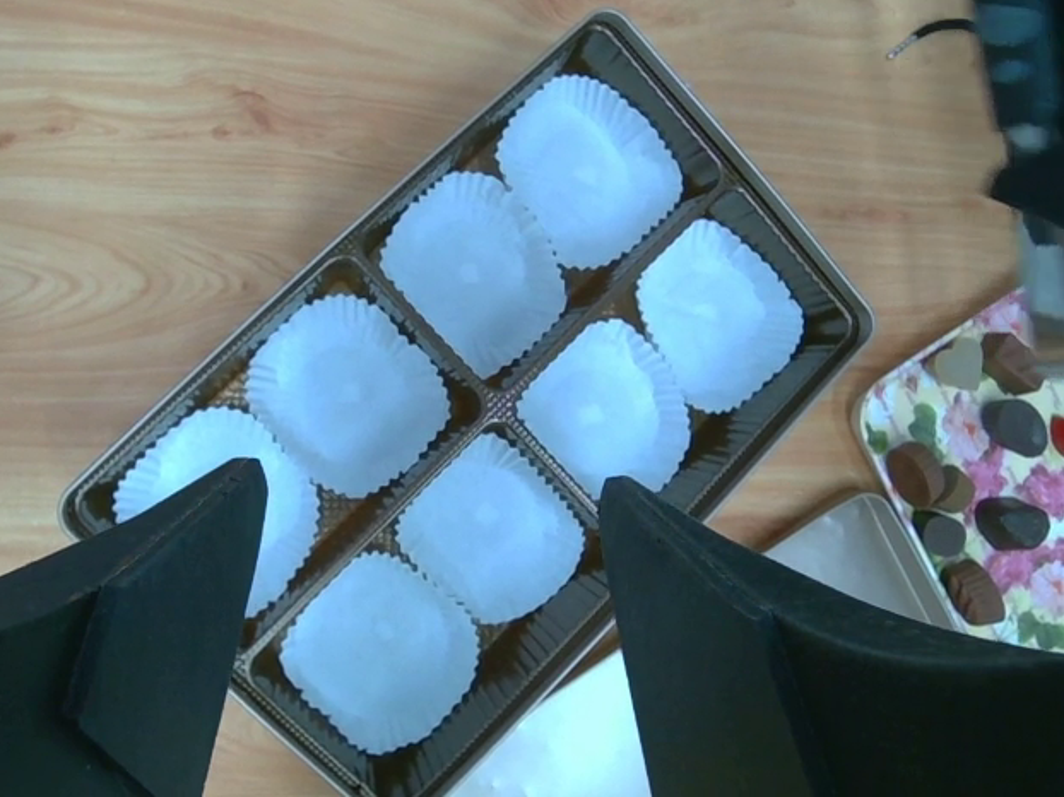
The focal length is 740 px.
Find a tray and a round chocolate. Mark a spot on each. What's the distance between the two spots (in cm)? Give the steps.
Tray: at (534, 647), depth ≈ 33.8 cm
Round chocolate: at (912, 464), depth ≈ 38.4 cm
Gap in the image plane ≈ 22.0 cm
Depth gap = 38.4 - 33.8 = 4.6 cm
Straight-line distance = sqrt(gap in the image plane^2 + depth gap^2) = sqrt(22.0^2 + 4.6^2) = 22.5 cm
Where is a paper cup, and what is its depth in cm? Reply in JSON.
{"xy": [467, 262], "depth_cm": 36.2}
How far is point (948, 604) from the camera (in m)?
0.39
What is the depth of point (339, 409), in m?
0.35
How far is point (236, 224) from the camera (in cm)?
35.0
